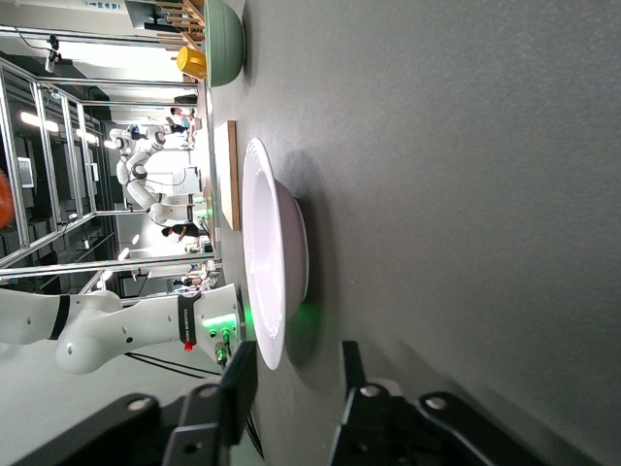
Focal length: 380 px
The camera's distance to the spot at pixel x=480, y=401 comes out to 131 millimetres.
The z-distance from the camera to the spot at pixel x=172, y=324 is 883 millimetres.
Seen from the camera, the spot at pixel x=528, y=40 lies at a depth of 104 millimetres.
